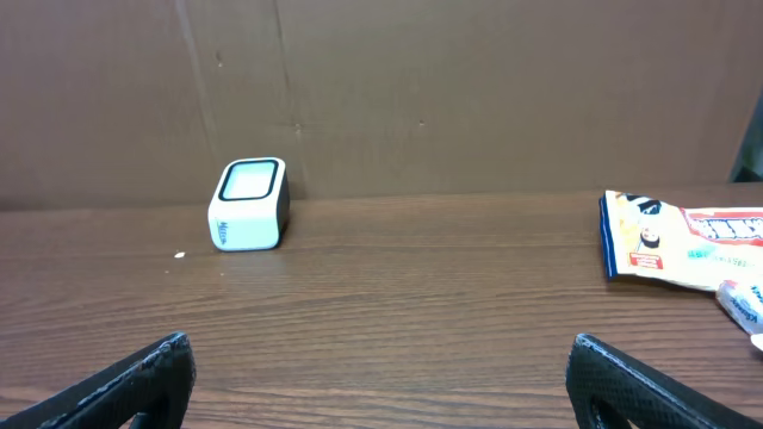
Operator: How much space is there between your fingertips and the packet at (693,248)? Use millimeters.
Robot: 417 mm
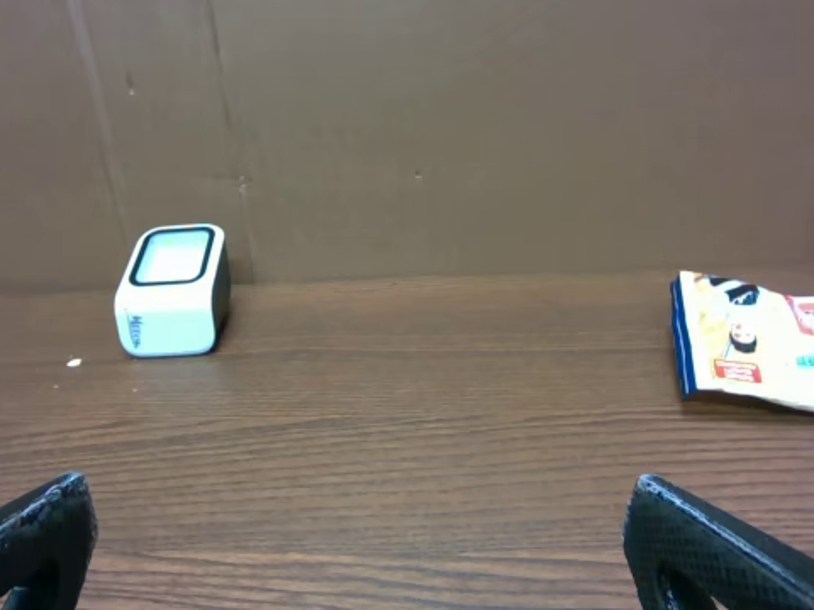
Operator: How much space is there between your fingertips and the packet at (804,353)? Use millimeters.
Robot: 417 mm
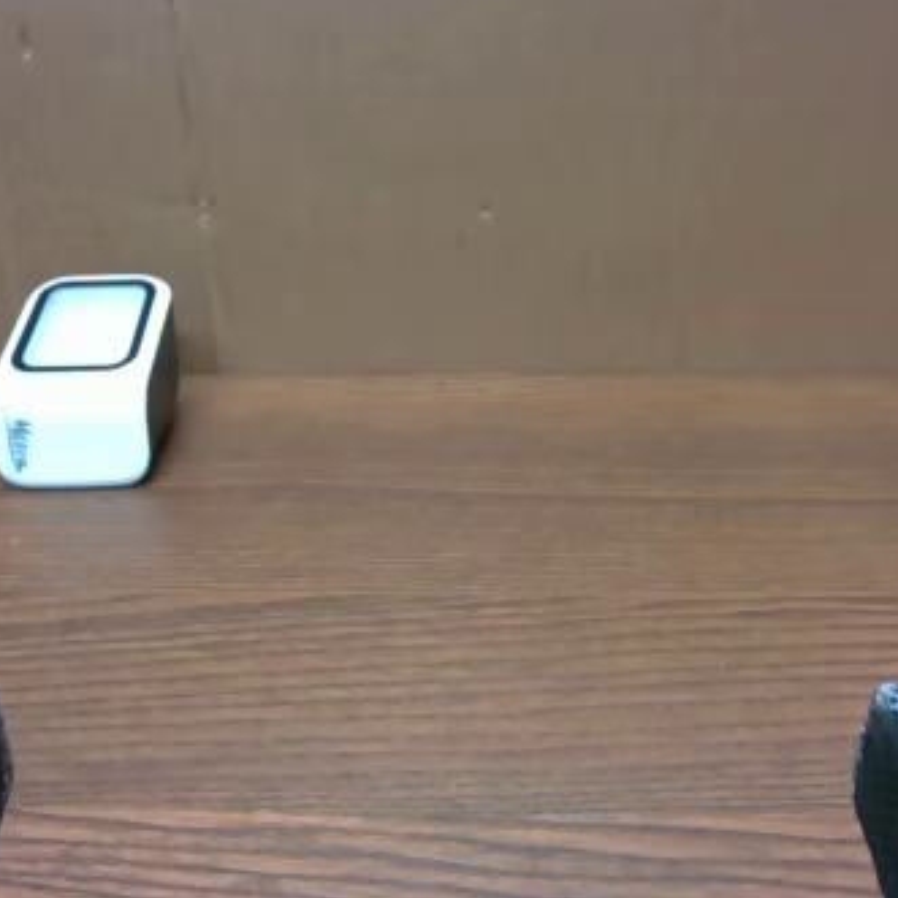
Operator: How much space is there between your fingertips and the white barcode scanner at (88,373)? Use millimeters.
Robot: 443 mm
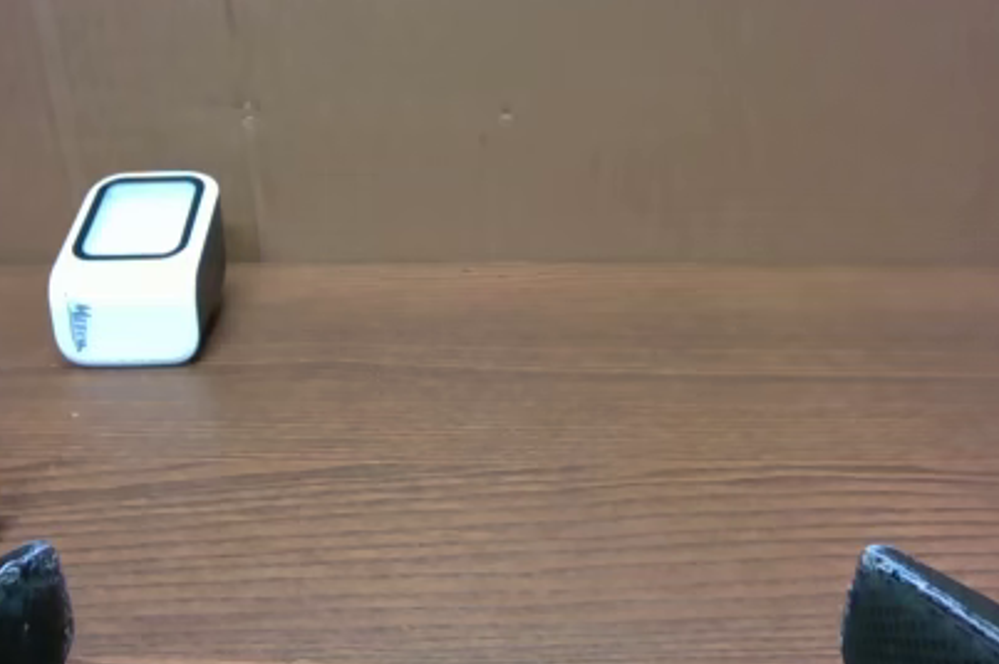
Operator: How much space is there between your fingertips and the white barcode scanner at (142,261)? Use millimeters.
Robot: 446 mm
